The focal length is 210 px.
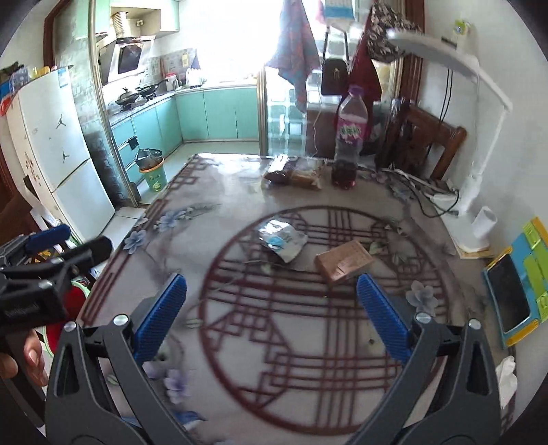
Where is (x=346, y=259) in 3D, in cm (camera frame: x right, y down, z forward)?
(11.9, 7.3, 32.4)

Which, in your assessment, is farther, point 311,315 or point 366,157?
point 366,157

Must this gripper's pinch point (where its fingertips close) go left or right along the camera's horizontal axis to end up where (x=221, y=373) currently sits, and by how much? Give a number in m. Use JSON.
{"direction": "left", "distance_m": 0.067}

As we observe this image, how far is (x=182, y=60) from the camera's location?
229.8 centimetres

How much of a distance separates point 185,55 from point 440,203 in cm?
341.6

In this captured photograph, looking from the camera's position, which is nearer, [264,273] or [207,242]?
[264,273]

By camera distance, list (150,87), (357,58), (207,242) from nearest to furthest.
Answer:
1. (207,242)
2. (357,58)
3. (150,87)

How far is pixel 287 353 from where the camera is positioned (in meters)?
0.234

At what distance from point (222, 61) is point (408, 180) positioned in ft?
9.480

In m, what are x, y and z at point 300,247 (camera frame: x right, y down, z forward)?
(0.046, 0.056, 0.354)

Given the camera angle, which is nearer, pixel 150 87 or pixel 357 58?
pixel 357 58

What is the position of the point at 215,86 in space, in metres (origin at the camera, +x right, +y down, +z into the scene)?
(-0.694, -1.558, 2.146)

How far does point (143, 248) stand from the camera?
0.368 meters

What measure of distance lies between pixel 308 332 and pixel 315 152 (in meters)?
0.986

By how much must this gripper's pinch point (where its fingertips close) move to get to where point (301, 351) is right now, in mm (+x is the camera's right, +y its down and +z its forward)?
(37, 146, 107)

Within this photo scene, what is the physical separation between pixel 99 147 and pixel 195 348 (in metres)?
1.903

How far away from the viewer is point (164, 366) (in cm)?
20.6

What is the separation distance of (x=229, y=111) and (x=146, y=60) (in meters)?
1.476

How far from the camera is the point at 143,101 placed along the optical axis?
181.2 centimetres

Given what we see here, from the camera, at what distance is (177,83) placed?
93.51 inches

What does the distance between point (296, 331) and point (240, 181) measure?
38.9cm

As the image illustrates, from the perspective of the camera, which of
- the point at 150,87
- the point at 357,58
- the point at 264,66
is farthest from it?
the point at 150,87

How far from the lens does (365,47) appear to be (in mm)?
605

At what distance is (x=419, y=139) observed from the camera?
664 millimetres

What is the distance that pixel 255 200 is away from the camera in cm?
47.7

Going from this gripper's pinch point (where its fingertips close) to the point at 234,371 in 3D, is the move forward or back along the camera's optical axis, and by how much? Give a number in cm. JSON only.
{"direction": "forward", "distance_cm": 8.5}

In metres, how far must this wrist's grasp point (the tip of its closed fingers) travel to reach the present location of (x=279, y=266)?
0.221
